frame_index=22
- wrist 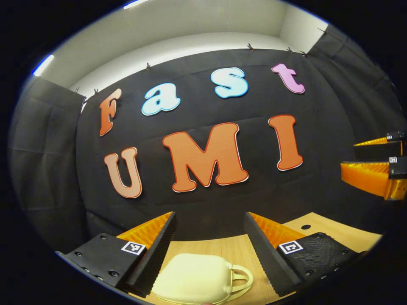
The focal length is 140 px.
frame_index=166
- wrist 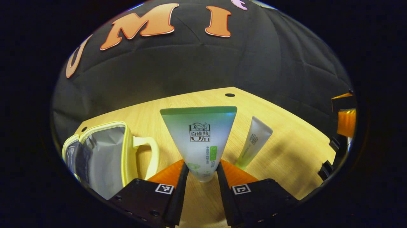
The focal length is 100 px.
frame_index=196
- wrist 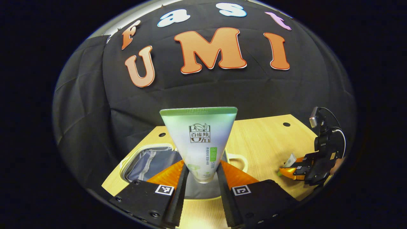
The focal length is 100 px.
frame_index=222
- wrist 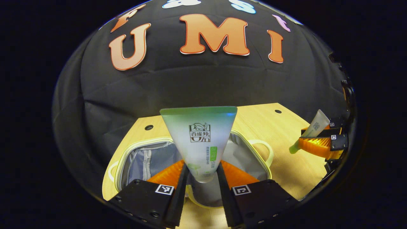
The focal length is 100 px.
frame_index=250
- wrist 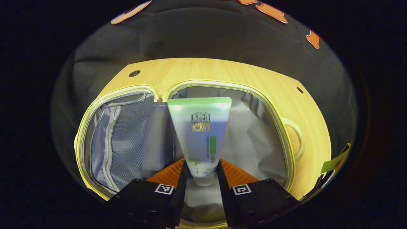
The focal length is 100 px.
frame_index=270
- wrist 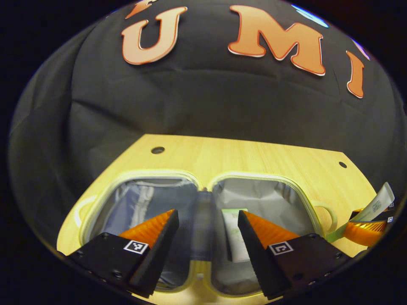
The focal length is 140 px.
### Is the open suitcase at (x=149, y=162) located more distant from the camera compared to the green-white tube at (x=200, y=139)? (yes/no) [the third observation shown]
yes

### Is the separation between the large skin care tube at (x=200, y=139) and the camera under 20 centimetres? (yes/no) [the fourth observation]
yes

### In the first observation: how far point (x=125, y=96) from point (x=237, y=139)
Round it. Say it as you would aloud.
seventy-five centimetres

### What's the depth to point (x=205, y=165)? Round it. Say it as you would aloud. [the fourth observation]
ten centimetres

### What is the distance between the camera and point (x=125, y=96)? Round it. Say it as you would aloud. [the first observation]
seventy centimetres

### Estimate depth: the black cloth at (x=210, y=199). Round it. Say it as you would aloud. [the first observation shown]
sixty-three centimetres

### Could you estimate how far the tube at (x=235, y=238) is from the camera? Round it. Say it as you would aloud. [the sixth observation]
nineteen centimetres

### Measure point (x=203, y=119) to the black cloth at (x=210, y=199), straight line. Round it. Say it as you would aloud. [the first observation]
forty-five centimetres

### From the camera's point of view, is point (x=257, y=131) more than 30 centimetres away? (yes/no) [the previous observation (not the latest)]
no

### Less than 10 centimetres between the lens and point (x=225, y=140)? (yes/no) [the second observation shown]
yes

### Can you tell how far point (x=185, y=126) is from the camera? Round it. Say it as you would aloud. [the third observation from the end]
seven centimetres

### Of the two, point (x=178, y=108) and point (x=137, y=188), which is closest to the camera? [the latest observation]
point (x=137, y=188)

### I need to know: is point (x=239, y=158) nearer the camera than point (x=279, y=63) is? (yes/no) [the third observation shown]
yes

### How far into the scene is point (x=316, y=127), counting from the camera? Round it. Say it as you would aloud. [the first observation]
sixty-one centimetres

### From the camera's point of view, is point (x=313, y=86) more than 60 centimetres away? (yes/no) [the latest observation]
no

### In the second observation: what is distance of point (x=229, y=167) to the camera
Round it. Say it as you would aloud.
eleven centimetres

